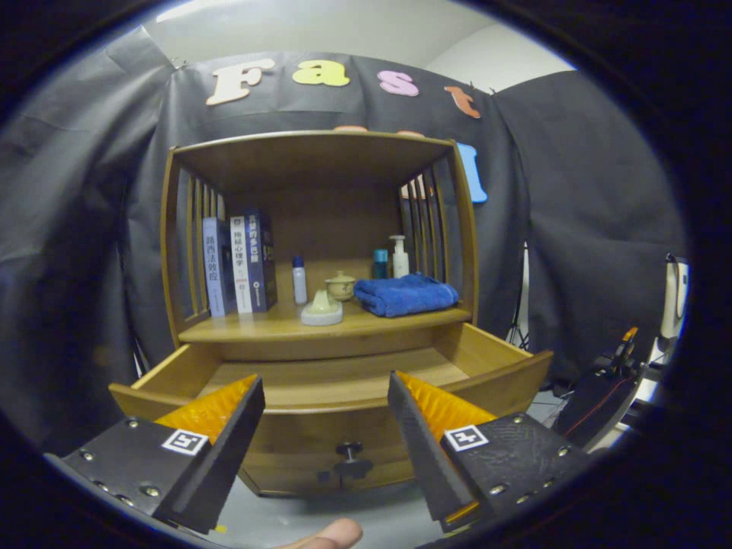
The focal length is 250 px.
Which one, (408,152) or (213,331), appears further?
(408,152)

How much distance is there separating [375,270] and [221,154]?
49.5cm

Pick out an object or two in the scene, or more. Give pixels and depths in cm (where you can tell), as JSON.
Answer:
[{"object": "blue cap", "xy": [298, 262], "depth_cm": 60.3}, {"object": "small wooden cabinet", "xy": [322, 229], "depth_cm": 70.1}, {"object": "small teal bottle", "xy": [380, 263], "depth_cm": 66.1}, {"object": "dark round knob", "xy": [351, 451]}, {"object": "folded blue towel", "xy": [406, 293], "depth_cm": 44.6}, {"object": "small tan lidded pot", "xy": [341, 286], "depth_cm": 60.4}]

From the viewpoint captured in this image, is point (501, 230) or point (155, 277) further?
point (501, 230)

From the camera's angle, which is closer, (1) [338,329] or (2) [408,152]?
(1) [338,329]

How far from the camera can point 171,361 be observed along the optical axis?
0.256 metres

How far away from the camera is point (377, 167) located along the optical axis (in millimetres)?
539

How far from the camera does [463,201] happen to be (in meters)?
0.440

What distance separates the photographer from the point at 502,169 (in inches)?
35.41

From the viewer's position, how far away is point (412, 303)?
1.437 ft

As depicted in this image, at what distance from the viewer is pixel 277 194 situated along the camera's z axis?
662mm

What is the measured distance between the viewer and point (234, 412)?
0.276ft

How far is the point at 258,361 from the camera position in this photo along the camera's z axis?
0.461 meters

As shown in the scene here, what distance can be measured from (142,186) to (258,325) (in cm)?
63.2

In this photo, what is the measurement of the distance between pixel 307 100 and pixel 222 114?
0.311 m

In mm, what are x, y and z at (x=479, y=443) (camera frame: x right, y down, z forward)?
(42, 64, 59)

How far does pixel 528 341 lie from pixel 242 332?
1307 millimetres

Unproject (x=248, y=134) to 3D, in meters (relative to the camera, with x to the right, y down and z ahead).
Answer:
(-0.357, -0.537, 0.629)
